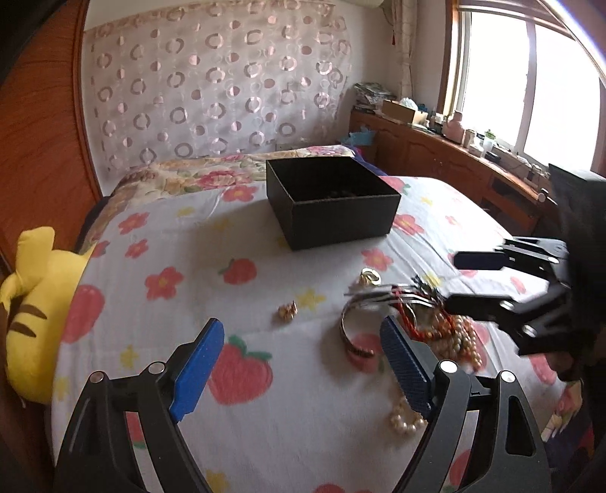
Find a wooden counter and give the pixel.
(453, 159)

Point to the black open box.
(333, 201)

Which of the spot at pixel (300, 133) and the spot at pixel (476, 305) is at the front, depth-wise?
the spot at pixel (476, 305)

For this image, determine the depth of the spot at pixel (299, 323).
about 17.9 centimeters

